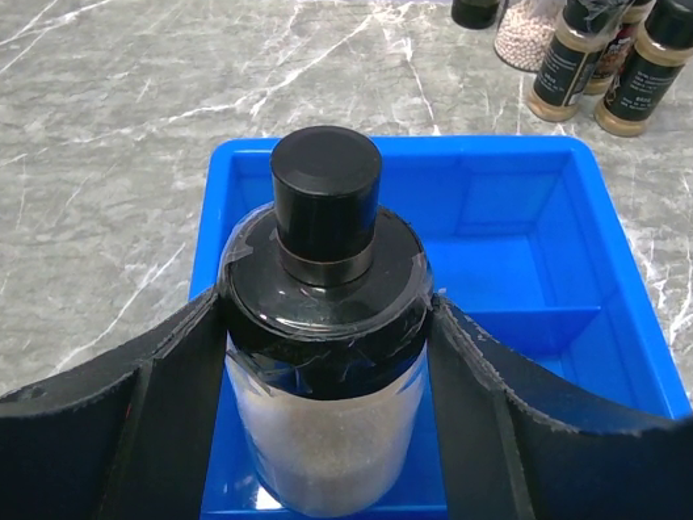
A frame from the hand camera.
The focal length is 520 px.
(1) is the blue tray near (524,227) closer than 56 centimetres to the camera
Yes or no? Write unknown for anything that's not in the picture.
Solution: Yes
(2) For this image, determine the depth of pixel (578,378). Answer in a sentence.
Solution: The scene depth at pixel (578,378) is 27.1 centimetres.
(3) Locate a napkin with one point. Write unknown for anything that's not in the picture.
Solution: unknown
